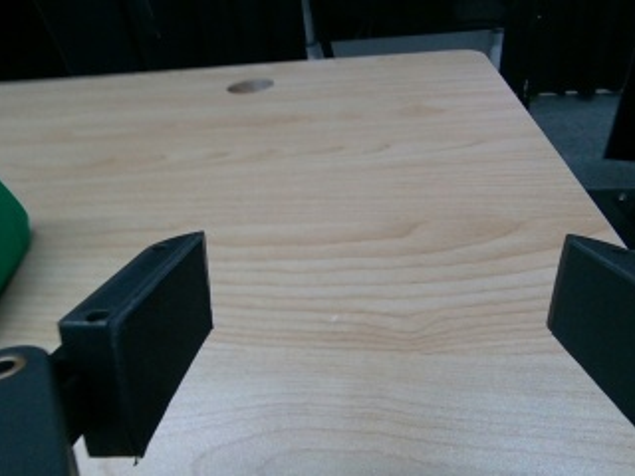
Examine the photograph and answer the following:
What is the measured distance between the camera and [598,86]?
2.003 m

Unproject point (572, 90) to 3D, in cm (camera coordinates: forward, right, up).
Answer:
(203.8, 124.5, 72.2)

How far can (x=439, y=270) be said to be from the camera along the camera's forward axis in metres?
0.192

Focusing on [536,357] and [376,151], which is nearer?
[536,357]

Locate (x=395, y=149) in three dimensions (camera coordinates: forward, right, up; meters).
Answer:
(0.297, 0.055, 0.061)

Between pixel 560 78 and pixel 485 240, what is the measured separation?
225.1 cm

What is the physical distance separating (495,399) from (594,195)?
4.790ft

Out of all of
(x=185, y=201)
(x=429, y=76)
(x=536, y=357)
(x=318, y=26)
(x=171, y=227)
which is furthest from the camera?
(x=318, y=26)

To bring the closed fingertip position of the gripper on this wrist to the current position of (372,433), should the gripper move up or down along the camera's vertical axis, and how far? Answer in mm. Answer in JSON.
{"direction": "down", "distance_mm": 56}

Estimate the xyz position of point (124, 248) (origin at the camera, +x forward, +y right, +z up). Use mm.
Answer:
(234, -103, -6)

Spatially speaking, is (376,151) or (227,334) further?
(376,151)

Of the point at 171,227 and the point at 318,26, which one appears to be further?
the point at 318,26

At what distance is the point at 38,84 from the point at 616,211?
1.425 m

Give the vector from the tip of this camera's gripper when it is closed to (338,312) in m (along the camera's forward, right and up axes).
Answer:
(0.068, -0.005, -0.025)

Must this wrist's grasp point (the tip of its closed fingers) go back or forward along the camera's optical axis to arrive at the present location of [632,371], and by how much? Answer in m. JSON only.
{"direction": "back", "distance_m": 0.039}

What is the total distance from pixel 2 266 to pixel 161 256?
17.3cm

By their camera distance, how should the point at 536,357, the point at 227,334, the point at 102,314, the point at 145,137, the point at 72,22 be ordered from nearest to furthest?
the point at 102,314 < the point at 536,357 < the point at 227,334 < the point at 145,137 < the point at 72,22

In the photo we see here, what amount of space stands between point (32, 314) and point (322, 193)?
157 mm

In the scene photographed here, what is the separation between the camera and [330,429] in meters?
0.139

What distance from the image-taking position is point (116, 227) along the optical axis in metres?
0.254

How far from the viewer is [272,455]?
13.4cm

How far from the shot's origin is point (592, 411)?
0.132m

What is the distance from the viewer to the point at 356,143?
31.0 centimetres

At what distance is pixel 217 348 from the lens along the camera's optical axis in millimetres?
171

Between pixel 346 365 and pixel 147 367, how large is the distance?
0.319 feet

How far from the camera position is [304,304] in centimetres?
18.5

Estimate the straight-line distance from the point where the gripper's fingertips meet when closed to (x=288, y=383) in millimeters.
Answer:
66
